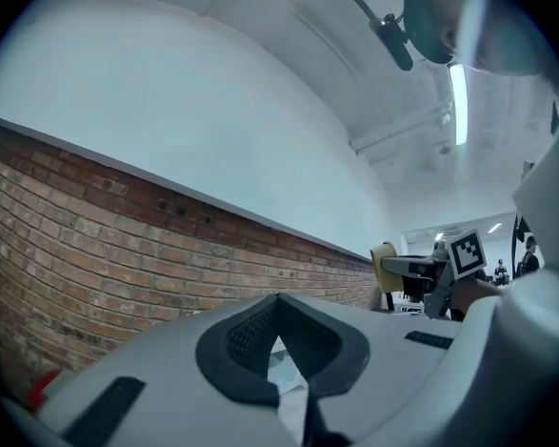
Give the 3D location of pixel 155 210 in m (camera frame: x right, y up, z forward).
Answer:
(-0.481, 0.054, 0.452)

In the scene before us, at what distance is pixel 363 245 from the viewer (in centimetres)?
136.8

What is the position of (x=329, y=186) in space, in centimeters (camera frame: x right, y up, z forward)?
(39.1, 28.8, 106.8)

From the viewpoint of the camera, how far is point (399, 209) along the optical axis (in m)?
2.83

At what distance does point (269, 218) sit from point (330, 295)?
920 mm

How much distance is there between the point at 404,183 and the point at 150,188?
4.39 metres

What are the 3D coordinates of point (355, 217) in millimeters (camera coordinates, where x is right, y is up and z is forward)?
(747, 58, 1326)

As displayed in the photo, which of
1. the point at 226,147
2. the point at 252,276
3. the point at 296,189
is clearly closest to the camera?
the point at 226,147

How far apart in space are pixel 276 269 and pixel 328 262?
54.8 cm

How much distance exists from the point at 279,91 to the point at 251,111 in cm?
49.0

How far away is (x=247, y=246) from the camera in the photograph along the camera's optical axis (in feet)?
2.27

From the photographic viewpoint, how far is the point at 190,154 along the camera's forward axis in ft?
1.45

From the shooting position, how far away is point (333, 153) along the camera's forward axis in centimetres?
126.6

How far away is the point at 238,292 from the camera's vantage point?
0.62 meters

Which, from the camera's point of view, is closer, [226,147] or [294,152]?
[226,147]

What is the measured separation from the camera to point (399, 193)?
2933mm

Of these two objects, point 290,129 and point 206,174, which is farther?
point 290,129

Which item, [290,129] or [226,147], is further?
[290,129]

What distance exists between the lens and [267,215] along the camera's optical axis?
2.048ft

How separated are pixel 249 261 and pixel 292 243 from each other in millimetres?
326

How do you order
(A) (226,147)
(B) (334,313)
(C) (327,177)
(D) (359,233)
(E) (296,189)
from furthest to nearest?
1. (D) (359,233)
2. (C) (327,177)
3. (E) (296,189)
4. (A) (226,147)
5. (B) (334,313)

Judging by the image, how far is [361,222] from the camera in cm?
142.3

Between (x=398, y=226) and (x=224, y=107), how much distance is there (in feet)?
12.08
